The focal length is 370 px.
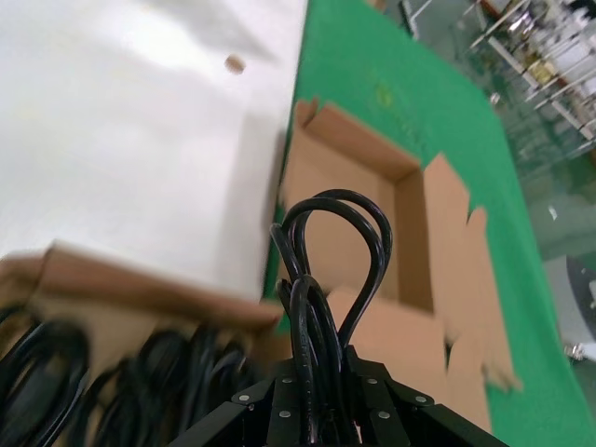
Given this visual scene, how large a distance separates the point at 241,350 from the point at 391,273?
0.860ft

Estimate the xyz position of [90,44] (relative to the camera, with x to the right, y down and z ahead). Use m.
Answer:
(-0.218, -0.189, 0.376)

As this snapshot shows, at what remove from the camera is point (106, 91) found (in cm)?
36.3

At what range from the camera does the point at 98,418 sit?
23.4 cm

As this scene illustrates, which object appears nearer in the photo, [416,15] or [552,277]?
[552,277]

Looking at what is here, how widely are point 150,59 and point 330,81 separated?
0.28 meters

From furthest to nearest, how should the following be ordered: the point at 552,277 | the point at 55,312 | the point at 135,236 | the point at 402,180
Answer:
the point at 552,277 → the point at 402,180 → the point at 135,236 → the point at 55,312

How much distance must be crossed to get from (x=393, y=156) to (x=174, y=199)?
30.7cm

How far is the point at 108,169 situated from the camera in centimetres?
33.0

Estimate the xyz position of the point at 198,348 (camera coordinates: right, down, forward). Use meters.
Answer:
(-0.069, 0.083, 0.247)

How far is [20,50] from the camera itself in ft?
1.09

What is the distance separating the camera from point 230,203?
1.269 feet

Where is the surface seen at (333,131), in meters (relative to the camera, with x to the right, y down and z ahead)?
(0.045, -0.124, 0.482)

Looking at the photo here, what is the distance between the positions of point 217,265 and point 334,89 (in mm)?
372

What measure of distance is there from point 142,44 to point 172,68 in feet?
0.14

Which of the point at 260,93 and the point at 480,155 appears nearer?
the point at 260,93

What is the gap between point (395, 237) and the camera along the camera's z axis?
50.9 cm

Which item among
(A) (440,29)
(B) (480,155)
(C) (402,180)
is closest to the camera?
(C) (402,180)

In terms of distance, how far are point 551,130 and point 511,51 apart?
40.98 inches

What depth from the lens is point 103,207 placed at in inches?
12.39

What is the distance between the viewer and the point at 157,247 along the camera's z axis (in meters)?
0.33

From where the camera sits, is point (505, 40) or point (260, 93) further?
point (505, 40)

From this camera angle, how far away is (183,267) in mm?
331
